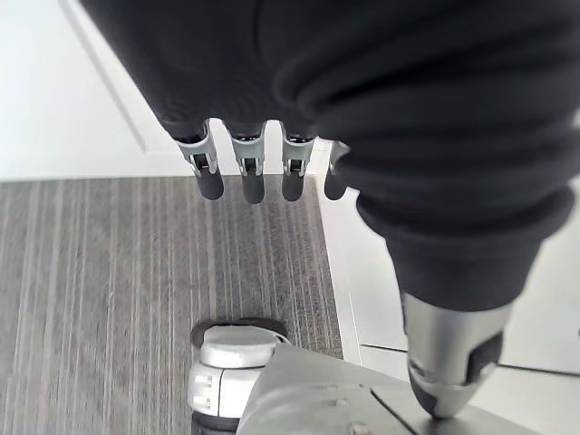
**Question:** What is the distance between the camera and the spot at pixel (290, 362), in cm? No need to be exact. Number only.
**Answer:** 20

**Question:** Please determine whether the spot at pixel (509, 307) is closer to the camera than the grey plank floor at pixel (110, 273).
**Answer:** Yes.

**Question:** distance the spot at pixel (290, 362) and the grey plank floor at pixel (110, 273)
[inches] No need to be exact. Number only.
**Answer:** 20

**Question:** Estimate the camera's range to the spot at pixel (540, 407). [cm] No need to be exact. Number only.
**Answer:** 17

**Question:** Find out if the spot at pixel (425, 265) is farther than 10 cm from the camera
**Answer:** No.

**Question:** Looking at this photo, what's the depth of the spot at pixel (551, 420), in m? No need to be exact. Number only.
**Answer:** 0.16

